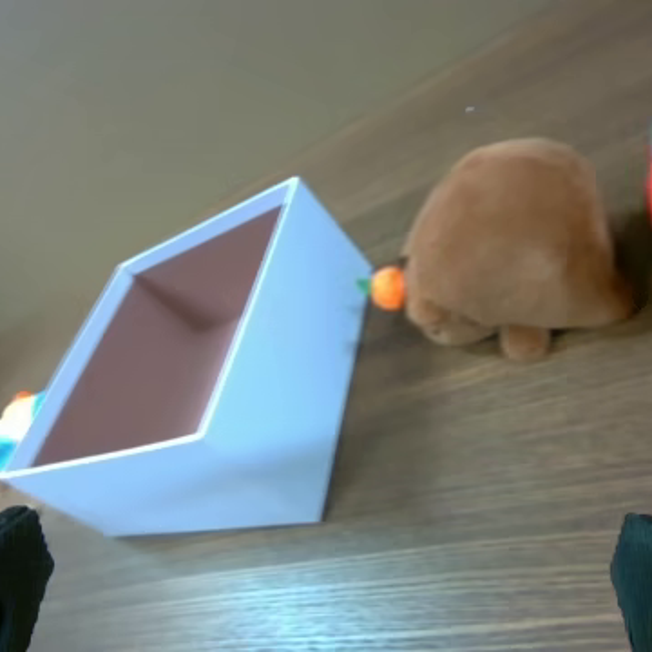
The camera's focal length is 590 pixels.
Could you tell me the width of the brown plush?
About 0.096 m.
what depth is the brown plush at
Close to 0.261 m.
